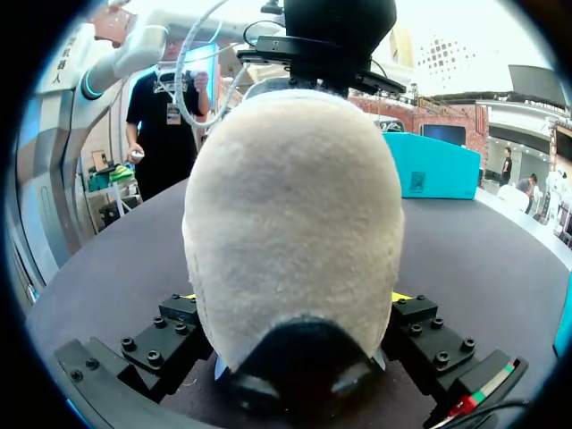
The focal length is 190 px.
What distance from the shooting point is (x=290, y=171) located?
4.6 centimetres

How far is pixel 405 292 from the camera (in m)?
0.132

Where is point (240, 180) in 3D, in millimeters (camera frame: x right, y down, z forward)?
(-15, -10, 47)

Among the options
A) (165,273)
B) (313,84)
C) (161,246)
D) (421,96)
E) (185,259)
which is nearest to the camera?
(313,84)

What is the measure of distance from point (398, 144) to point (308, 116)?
400mm

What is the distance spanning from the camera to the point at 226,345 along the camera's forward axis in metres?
0.050

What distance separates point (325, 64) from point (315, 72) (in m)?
0.010

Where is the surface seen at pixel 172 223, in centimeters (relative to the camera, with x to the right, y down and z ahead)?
(-20.6, 0.7, 25.8)

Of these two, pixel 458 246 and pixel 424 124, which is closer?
pixel 458 246

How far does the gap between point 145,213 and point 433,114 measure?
667.3 centimetres

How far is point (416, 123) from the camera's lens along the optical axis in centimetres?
429.2

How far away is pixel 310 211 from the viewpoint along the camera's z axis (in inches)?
1.87

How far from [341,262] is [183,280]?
16.2 centimetres

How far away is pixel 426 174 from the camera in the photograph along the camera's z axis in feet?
1.121

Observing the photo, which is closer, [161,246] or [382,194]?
[382,194]

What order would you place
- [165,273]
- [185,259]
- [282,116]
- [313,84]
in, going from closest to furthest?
[282,116], [313,84], [165,273], [185,259]

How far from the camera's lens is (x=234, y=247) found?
4.7 cm

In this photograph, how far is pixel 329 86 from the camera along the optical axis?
0.115m

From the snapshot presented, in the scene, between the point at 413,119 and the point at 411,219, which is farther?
the point at 413,119

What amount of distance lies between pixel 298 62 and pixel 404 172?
1.093 ft

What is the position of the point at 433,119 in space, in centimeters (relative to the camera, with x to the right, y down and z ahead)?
(413.1, -310.0, 408.7)

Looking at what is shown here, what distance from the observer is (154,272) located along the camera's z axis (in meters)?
0.150

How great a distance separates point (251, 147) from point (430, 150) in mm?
427
